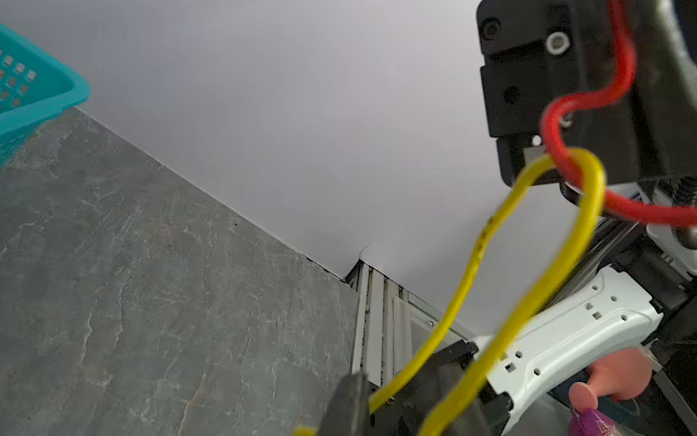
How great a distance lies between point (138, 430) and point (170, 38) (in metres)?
0.44

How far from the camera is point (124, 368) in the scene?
37.1cm

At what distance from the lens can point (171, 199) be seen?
541 mm

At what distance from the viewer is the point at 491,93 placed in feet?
0.49

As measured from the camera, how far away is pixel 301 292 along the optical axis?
557 mm

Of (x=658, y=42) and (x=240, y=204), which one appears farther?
(x=240, y=204)

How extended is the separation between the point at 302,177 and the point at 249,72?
16.0 cm

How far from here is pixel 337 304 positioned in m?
0.58

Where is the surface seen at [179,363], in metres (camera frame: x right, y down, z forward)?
(-0.141, 0.111, 0.400)

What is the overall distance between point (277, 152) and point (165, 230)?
0.643ft

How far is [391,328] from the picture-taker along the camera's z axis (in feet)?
2.02

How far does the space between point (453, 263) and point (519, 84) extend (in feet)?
1.89

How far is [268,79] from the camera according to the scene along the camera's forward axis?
1.939 feet

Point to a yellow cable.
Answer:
(534, 294)

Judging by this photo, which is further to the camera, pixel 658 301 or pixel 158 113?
pixel 158 113

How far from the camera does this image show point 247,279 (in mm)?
518

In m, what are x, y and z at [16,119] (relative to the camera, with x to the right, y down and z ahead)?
(-0.242, -0.071, 0.334)

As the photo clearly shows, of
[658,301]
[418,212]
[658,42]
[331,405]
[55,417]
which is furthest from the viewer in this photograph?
[418,212]
